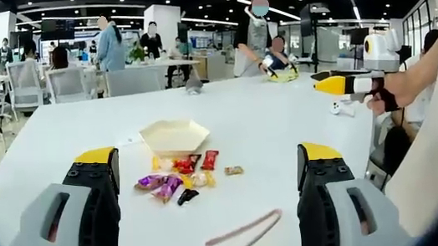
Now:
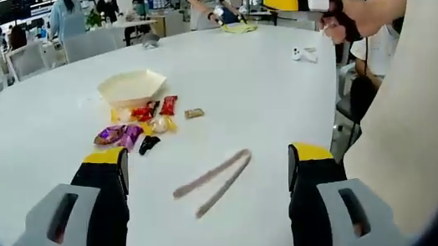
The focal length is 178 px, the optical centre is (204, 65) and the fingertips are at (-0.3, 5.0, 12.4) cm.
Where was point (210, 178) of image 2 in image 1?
[241, 232]
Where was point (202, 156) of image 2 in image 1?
[237, 212]
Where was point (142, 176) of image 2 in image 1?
[178, 225]
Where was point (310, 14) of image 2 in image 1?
[354, 95]
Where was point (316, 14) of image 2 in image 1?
[360, 94]
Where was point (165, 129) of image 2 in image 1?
[204, 183]
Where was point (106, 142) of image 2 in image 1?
[145, 188]
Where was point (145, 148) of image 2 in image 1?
[184, 199]
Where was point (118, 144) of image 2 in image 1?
[157, 192]
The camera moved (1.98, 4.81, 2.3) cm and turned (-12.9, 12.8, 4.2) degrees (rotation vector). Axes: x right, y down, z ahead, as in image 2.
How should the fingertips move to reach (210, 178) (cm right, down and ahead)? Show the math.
Same point in image 1: (241, 232)
Lens distortion: too large to triangulate
Estimated depth ≈ 22.8 cm
Right of the camera ≈ 0.9 cm
Down from the camera ≈ 16.9 cm
From the fingertips = (right, down, depth) - fingertips = (0.9, 16.9, 22.8) - (-0.3, 5.0, 12.4) = (1.2, 11.9, 10.4) cm
Between the fingers? no
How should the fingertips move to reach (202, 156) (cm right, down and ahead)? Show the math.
Same point in image 1: (237, 212)
Lens distortion: too large to triangulate
Estimated depth ≈ 27.4 cm
Right of the camera ≈ -0.3 cm
Down from the camera ≈ 15.3 cm
From the fingertips = (right, down, depth) - fingertips = (-0.3, 15.3, 27.4) - (-0.3, 5.0, 12.4) = (0.0, 10.3, 15.0) cm
Between the fingers? no
